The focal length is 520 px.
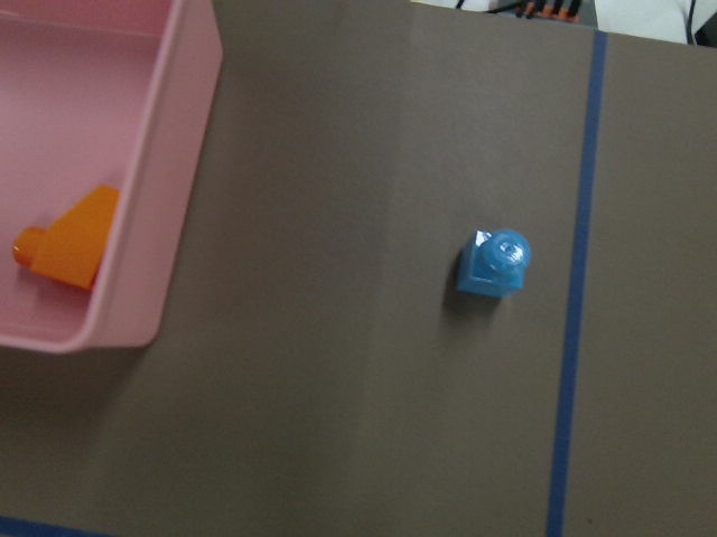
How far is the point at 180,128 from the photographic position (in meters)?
0.306

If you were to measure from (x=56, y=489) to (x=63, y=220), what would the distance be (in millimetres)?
161

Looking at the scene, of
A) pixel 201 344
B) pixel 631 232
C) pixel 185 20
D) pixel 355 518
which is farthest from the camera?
pixel 631 232

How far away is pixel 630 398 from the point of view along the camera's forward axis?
32.8 cm

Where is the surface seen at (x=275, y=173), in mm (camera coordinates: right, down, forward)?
(-58, -64, 356)

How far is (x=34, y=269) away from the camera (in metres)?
0.304

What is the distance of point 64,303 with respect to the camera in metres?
0.332

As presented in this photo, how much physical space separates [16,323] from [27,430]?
0.067 meters

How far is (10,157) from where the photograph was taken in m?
0.354

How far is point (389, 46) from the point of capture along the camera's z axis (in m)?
0.382

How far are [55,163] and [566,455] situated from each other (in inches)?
15.20

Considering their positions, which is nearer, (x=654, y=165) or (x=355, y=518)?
(x=355, y=518)

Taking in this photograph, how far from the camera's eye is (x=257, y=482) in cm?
31.1

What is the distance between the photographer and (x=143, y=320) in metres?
0.298

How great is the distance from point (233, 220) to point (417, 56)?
18.0cm

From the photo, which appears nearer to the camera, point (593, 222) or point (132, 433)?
point (132, 433)

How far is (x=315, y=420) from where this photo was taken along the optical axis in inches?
12.62

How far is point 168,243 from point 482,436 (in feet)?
0.746

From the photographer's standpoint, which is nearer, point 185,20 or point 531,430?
point 185,20

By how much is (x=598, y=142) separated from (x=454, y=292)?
0.153 m

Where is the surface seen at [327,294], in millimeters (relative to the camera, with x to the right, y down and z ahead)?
(-21, 18, 338)

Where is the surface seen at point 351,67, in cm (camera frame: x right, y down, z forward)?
(-0.6, -14.5, 37.7)

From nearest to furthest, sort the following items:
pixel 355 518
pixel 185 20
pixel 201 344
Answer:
1. pixel 185 20
2. pixel 355 518
3. pixel 201 344
